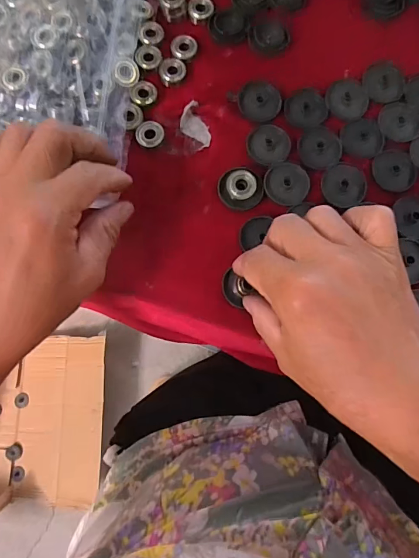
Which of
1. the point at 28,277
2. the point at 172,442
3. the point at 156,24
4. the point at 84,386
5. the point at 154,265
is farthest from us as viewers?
the point at 84,386

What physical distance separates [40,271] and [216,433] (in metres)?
0.242

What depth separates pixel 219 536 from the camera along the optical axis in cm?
26.7

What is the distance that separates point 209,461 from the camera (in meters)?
0.336

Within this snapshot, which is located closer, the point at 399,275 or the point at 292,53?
the point at 399,275

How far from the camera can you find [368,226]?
225 mm

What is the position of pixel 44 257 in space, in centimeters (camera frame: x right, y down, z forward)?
(-8.5, -1.1, 20.9)

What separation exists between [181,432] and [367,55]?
36.8 cm

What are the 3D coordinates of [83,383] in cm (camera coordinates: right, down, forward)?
(-27.2, 22.6, 87.2)

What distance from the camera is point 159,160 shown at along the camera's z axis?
30.8 centimetres

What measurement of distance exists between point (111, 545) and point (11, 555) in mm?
757

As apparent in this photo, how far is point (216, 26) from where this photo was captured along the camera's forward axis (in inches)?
13.03

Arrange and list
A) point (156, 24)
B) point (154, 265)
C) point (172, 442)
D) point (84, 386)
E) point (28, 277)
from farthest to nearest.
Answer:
point (84, 386) > point (172, 442) > point (156, 24) > point (154, 265) > point (28, 277)

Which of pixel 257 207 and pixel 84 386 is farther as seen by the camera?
pixel 84 386

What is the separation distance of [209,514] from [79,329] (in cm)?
72.9

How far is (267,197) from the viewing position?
300 millimetres

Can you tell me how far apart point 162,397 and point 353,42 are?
1.220 ft

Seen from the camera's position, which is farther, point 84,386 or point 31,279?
point 84,386

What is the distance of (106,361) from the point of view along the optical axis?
909 mm

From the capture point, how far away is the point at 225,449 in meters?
0.347

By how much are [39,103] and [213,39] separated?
0.149 metres

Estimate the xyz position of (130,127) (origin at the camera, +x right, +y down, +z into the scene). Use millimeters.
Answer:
(-60, -114, 304)

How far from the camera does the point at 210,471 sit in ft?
1.064
